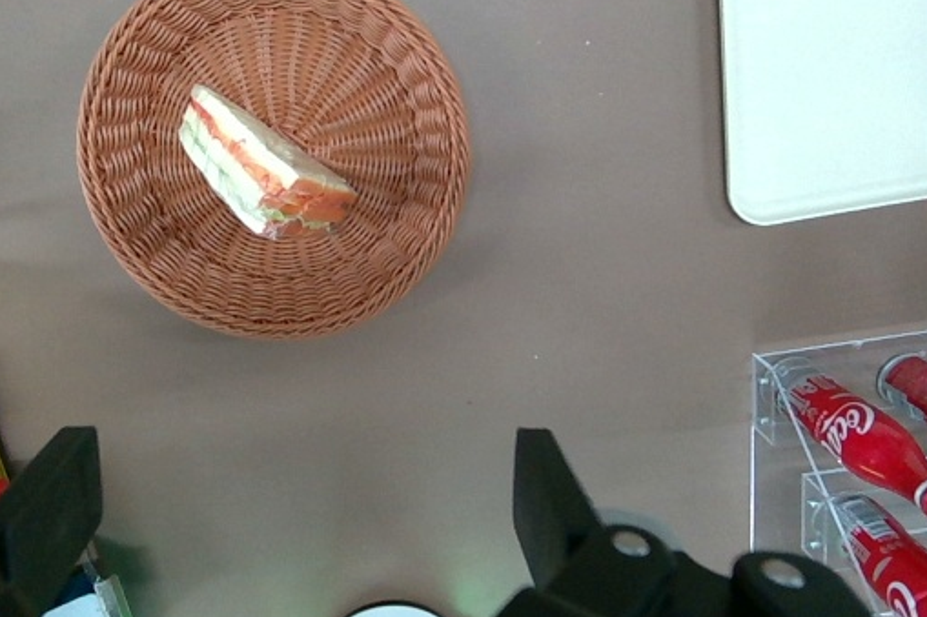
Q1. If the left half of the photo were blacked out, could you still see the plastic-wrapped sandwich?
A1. No

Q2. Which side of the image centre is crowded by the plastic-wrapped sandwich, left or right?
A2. Left

